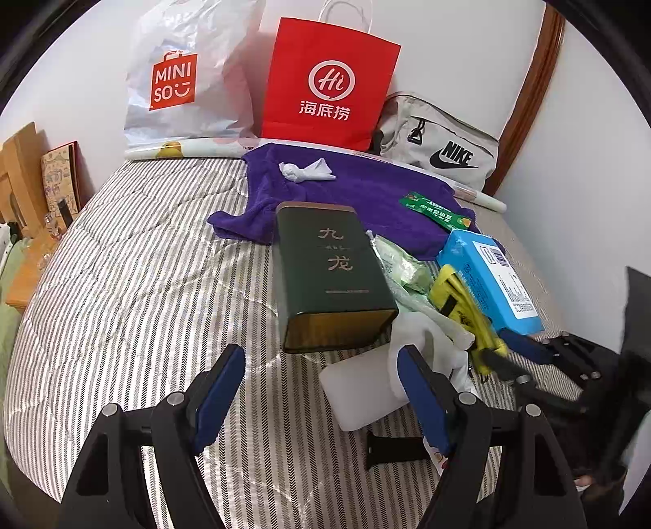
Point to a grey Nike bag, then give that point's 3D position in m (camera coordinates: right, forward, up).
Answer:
(444,143), at (0.269, 0.439, 0.307)

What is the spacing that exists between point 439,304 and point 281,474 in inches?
7.44

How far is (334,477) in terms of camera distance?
0.459 feet

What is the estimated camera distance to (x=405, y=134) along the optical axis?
0.447 metres

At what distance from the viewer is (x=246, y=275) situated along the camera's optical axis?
23.7 cm

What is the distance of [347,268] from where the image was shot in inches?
7.11

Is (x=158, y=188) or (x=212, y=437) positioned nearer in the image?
(x=212, y=437)

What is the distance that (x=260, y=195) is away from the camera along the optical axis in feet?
0.848

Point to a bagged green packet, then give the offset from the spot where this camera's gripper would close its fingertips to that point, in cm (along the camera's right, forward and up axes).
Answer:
(399, 261), offset (6.8, 7.9, 5.4)

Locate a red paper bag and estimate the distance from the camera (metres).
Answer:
[330, 81], 0.348 metres

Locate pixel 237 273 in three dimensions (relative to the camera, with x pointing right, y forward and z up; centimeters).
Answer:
(-8.3, 23.5, 0.9)

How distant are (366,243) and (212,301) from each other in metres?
0.145

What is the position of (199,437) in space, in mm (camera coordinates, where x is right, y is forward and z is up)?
(-38, 60, -49)

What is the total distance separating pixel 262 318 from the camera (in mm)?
212

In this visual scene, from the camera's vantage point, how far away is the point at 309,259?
0.586 feet

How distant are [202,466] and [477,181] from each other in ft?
2.333

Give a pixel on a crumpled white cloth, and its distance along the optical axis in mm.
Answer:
(305, 171), 355 mm

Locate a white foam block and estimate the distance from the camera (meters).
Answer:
[358,391], 0.156 meters

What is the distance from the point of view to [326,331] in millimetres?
175

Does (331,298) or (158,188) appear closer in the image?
(331,298)

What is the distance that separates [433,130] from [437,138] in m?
0.018

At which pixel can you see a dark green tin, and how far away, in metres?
(330, 277), 0.172 metres
